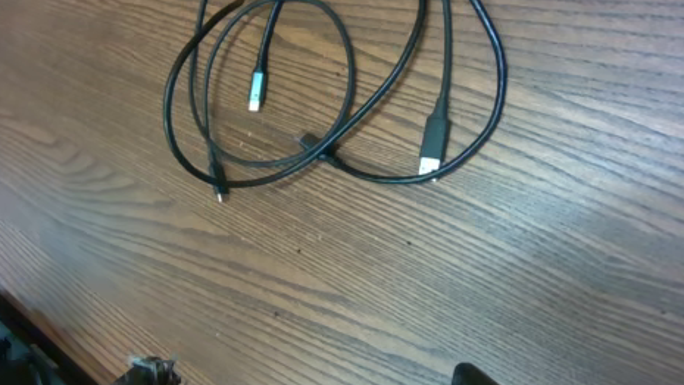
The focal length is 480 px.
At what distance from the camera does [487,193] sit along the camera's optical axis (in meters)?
0.282

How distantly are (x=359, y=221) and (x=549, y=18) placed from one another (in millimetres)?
161

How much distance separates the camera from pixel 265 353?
0.354 m

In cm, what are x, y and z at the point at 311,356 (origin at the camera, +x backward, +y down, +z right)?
(-33.6, 11.7, -2.2)

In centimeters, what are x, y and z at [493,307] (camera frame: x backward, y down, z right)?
(-27.9, 6.7, 8.8)

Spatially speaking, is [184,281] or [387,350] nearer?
[387,350]

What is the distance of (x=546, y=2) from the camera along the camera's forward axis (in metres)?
0.271

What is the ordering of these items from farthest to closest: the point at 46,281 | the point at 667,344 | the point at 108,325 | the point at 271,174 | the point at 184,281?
1. the point at 46,281
2. the point at 108,325
3. the point at 184,281
4. the point at 271,174
5. the point at 667,344

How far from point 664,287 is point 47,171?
539 mm

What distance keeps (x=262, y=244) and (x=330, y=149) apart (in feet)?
0.296

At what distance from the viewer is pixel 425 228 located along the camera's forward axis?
0.299 meters

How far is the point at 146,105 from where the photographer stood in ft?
1.380

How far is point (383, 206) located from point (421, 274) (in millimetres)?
49

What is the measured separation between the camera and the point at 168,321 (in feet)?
1.322

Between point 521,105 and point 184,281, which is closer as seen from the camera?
point 521,105

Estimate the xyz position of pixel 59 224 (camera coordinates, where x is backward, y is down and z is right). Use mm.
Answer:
(-480, 33, -294)

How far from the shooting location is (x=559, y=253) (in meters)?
0.264

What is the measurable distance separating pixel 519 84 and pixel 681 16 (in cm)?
7.7

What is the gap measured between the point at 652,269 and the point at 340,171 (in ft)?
0.607

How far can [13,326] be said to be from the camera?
484mm

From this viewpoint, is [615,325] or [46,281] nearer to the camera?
[615,325]

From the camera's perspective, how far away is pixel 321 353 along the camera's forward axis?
1.088ft

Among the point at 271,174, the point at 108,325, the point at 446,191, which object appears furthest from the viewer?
the point at 108,325
